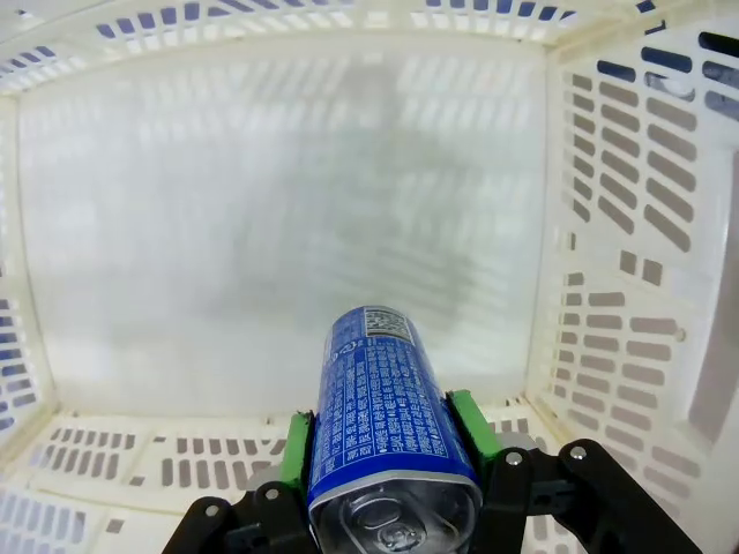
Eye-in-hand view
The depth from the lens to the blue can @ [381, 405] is 117 millimeters.
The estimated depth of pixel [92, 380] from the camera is 248 millimeters.
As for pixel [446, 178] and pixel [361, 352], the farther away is pixel [446, 178].
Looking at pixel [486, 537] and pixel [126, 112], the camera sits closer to pixel [486, 537].
